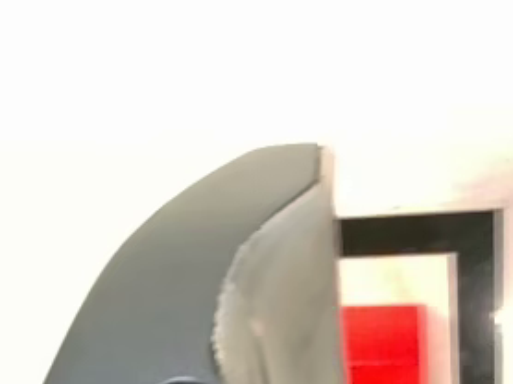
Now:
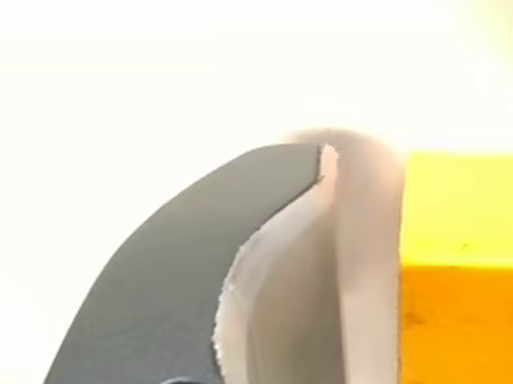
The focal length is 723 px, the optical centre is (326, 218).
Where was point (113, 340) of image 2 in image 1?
on the gripper
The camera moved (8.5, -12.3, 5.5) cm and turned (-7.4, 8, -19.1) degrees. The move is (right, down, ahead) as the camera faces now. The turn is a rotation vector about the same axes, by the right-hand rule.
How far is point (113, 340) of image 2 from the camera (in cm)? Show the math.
In image 1: it moves with the camera, so can't triangulate
Estimated depth ≈ 8.2 cm
